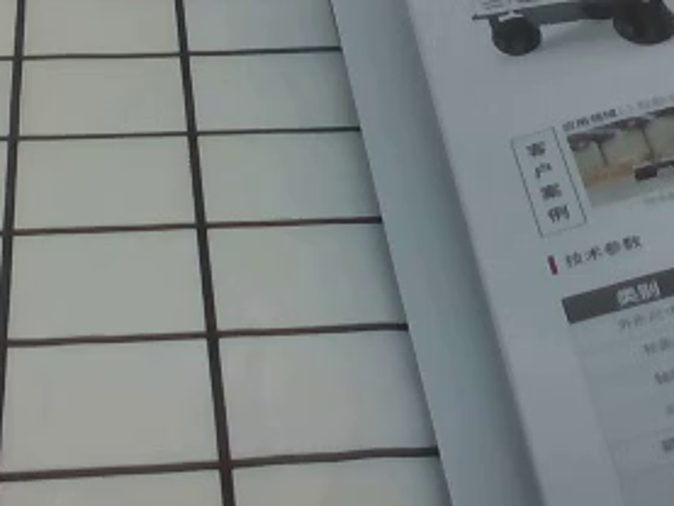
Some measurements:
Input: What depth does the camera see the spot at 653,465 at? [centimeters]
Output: Somewhere near 29.1 centimeters.
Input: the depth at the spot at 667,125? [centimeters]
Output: It's about 34.0 centimeters away.
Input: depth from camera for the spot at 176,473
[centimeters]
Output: It's about 31.7 centimeters away.
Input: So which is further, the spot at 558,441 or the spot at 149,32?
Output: The spot at 149,32 is further away.
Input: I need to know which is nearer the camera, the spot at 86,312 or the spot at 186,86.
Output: Going with the spot at 86,312.
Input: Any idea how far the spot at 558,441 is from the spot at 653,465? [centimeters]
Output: Approximately 2.0 centimeters.
